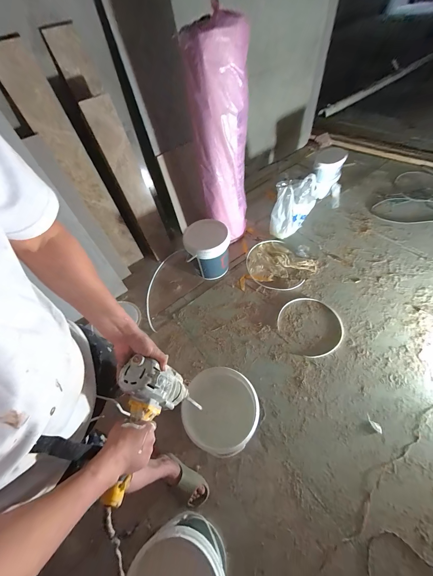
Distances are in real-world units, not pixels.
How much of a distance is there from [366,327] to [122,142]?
71.06 inches

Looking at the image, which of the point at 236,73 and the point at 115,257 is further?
the point at 115,257

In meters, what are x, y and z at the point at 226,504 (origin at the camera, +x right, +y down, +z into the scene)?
(0.041, 0.926, 0.972)

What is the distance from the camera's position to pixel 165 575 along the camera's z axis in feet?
2.28

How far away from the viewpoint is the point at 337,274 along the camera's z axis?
1.63 metres

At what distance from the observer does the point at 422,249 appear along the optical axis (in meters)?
1.78

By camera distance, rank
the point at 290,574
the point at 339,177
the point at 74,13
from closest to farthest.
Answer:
the point at 290,574 < the point at 74,13 < the point at 339,177

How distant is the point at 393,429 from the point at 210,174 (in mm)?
1676

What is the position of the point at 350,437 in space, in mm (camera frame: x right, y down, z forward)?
(626, 699, 1065)

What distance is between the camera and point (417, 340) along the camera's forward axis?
4.320 feet

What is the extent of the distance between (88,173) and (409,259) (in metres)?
2.25

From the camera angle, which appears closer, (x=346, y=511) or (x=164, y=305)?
(x=346, y=511)

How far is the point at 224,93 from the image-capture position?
1.08m

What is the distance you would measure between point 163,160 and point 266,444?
1.83m

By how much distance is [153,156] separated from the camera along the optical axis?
5.135 feet

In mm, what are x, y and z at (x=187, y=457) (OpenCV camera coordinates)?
(-136, 803, 1077)

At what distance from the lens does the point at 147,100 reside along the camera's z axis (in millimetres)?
1449

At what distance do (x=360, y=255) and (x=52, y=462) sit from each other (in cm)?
203.1

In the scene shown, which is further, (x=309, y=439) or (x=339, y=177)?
(x=339, y=177)

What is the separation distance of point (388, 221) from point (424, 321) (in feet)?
3.25

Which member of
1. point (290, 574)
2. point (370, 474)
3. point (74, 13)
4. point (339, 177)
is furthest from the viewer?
point (339, 177)

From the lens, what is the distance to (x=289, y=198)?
168.5cm

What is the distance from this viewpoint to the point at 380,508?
36.27 inches
